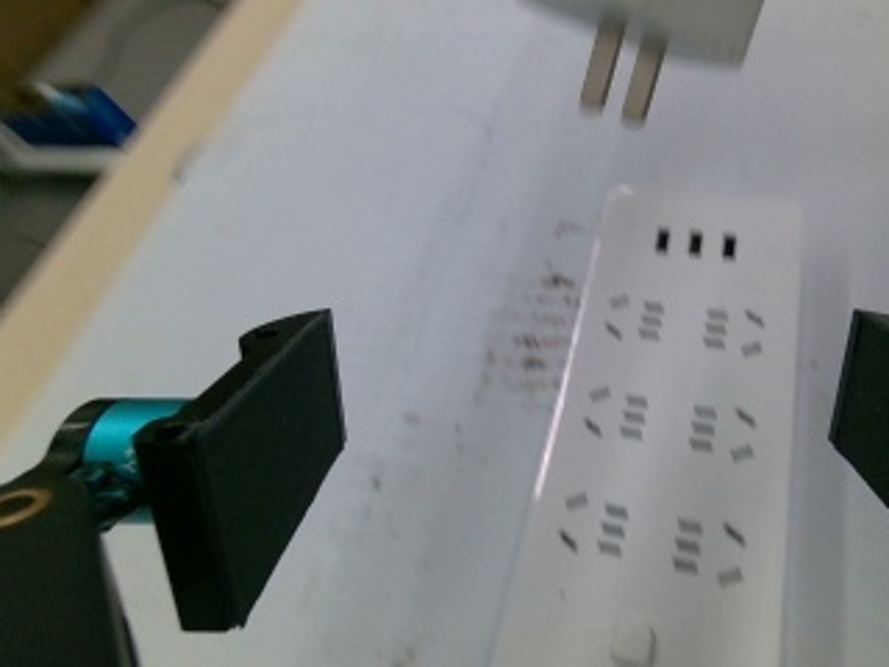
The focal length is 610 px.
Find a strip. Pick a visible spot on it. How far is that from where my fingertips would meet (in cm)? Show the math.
Where the fingertips would meet: at (585, 373), depth ~ 11.4 cm
Strip: at (665, 429), depth ~ 22.2 cm
Ahead = object depth - fingertip depth = 22.2 - 11.4 = 10.8 cm
Right of the fingertips ~ 3.9 cm
Down from the fingertips ~ 2.8 cm
Distance = sqrt(ahead**2 + right**2 + down**2) = sqrt(10.8**2 + 3.9**2 + 2.8**2) = 11.8 cm
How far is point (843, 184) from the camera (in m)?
0.295
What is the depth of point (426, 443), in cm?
26.7
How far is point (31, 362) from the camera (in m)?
0.333
